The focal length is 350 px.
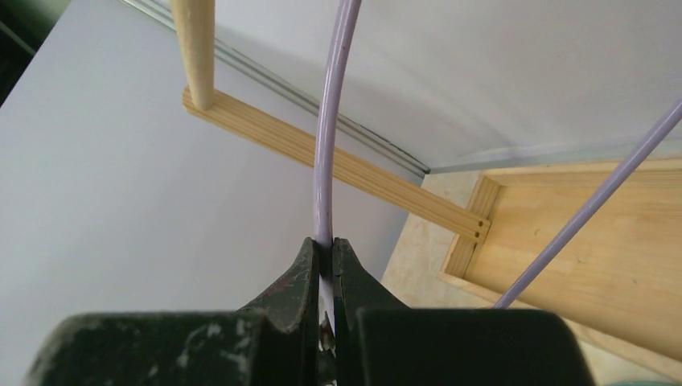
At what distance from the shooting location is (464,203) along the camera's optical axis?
2.546 feet

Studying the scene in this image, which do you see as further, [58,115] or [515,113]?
[58,115]

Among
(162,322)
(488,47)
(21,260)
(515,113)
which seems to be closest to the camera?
(162,322)

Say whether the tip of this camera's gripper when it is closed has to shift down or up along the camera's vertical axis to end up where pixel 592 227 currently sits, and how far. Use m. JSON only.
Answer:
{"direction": "down", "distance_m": 0.027}

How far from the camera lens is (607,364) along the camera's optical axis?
41.2 cm

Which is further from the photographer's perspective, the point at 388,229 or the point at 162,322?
the point at 388,229

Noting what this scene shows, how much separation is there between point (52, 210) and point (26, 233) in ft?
0.21

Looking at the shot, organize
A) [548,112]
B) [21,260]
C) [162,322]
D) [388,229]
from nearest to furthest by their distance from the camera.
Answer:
[162,322] → [548,112] → [21,260] → [388,229]

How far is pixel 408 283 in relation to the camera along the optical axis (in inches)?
32.41

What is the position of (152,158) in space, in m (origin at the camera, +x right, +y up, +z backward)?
(-0.431, 0.083, -0.788)

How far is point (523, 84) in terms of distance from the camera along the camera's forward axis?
0.53 m

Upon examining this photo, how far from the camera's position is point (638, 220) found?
17.61 inches

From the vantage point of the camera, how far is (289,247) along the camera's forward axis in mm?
895

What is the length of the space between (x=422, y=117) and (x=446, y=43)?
0.810ft

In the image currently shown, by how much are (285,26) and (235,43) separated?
0.21m

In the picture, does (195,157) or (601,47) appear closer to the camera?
(601,47)

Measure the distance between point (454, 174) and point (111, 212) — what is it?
79.8 centimetres

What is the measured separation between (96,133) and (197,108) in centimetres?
42.8

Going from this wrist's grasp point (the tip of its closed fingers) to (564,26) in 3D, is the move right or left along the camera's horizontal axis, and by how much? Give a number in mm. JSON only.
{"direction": "right", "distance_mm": 266}

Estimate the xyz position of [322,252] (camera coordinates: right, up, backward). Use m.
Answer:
(-0.007, -0.021, -0.126)

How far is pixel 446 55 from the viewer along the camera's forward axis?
543 mm

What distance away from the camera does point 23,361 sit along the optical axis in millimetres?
705

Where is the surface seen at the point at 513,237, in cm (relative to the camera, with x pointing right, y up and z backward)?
(30.4, -7.5, -61.0)

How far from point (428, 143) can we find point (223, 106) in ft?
1.76

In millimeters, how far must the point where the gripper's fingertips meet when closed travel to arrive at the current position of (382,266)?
864

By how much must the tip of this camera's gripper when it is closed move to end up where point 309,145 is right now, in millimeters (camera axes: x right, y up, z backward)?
(-46, 97, -392)

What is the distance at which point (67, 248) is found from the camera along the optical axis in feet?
2.40
